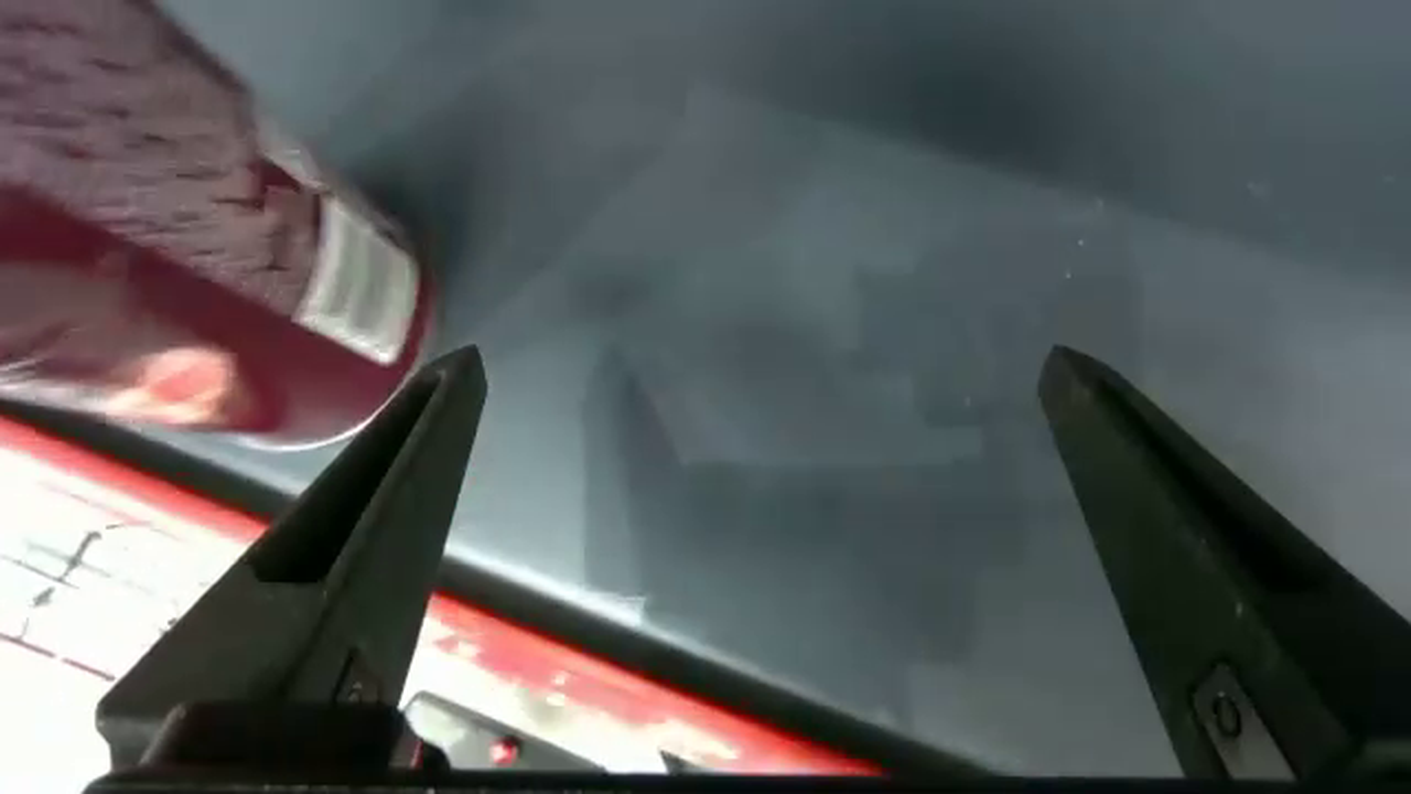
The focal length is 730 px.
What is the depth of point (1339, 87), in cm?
18.9
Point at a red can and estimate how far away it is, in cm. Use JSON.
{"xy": [217, 294], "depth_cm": 12.6}
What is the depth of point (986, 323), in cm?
18.0
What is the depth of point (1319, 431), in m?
0.170
